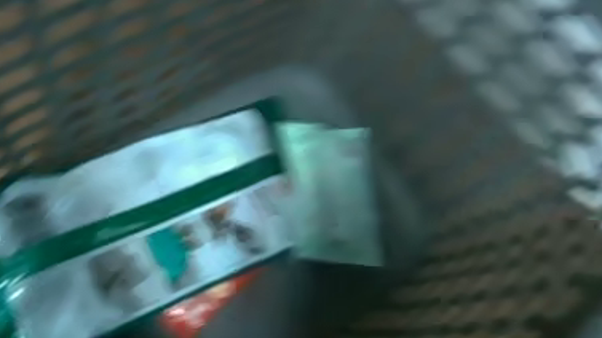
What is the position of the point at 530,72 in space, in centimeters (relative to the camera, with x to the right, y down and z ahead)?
(14.8, -6.2, 36.2)

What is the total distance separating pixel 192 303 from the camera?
1.263ft

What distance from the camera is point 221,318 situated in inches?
15.54

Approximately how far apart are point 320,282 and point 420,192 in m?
0.125

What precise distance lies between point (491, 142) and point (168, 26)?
25.0cm

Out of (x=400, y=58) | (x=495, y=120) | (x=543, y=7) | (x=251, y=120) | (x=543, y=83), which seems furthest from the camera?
(x=251, y=120)

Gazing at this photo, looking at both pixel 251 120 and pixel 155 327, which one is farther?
pixel 251 120

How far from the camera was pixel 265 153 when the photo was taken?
1.481 ft

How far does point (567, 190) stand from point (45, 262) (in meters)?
0.366

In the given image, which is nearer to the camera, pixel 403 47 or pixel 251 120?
pixel 403 47

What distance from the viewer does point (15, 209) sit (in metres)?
0.343

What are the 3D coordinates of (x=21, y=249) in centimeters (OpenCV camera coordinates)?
(-19.3, 5.5, 33.5)

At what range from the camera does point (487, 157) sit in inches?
16.37

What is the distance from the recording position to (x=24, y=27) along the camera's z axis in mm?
242

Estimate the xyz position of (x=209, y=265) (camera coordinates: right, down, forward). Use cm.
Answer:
(-7.2, 7.5, 39.6)

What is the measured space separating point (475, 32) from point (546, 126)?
8.1 centimetres

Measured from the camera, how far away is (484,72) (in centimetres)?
38.2

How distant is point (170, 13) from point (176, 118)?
0.431 ft

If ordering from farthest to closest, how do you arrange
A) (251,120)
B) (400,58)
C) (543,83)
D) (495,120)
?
(251,120), (400,58), (495,120), (543,83)

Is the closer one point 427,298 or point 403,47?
point 427,298

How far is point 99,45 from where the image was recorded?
289mm

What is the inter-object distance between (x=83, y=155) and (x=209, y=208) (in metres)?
0.106

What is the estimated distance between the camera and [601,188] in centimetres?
35.7
